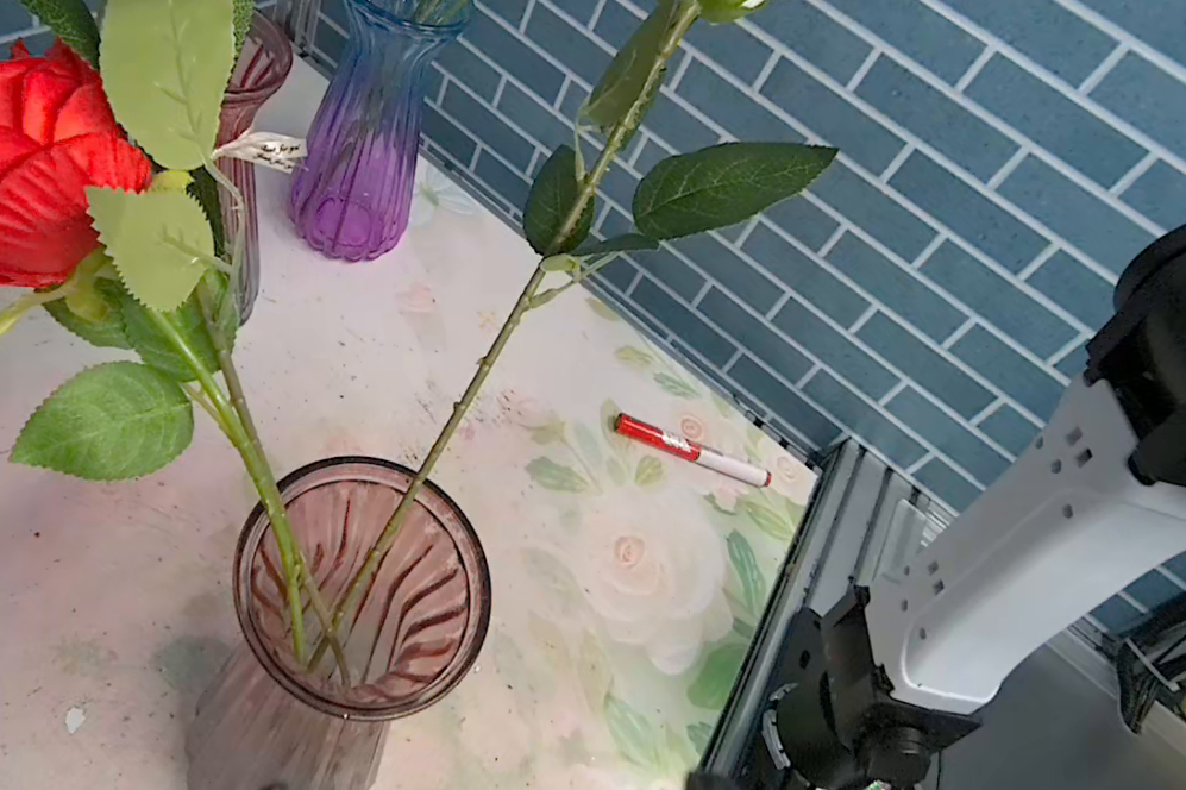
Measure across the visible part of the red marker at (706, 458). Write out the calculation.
Real size ≈ 15.1 cm
Edge pixels: (615, 421), (770, 484)
Apparent size = √((770 - 615)² + (484 - 421)²) = 167 px
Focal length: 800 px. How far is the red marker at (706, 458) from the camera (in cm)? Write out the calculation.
Depth = focal length × real size / apparent size = 800 × 15.1 / 167 = 72.3 cm
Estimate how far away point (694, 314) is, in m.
0.831
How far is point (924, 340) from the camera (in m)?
0.708
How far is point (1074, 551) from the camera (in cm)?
34.4
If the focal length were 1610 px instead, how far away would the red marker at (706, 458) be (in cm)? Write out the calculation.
Depth = focal length × real size / apparent size = 1610 × 15.1 / 167 = 145.6 cm
